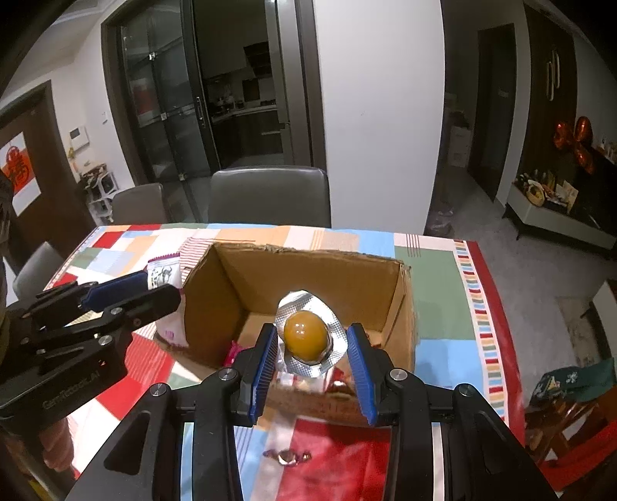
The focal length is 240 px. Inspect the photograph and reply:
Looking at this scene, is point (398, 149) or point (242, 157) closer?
point (398, 149)

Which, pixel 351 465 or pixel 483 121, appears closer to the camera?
pixel 351 465

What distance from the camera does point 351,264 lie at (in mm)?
252

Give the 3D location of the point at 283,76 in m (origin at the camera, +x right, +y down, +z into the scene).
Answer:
(-0.167, -1.108, 1.065)

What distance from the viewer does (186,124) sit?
3.965ft

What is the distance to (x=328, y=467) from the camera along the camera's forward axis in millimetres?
207

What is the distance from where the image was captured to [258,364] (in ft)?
0.289

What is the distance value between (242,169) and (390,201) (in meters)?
0.911

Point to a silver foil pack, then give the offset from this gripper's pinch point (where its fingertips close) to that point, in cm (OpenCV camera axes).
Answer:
[309, 339], offset (-0.3, -0.1, -1.7)

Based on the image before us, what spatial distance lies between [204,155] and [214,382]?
1.676m

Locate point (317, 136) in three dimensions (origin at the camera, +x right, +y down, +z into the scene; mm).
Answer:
(26, -657, 1085)

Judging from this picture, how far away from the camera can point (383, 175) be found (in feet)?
3.810

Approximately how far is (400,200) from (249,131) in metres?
2.626

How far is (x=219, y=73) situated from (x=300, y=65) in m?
2.697

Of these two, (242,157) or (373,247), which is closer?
(373,247)

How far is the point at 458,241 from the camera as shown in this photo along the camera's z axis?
0.475 m

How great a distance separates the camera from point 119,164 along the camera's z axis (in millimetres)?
1344

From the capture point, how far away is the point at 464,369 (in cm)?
27.3
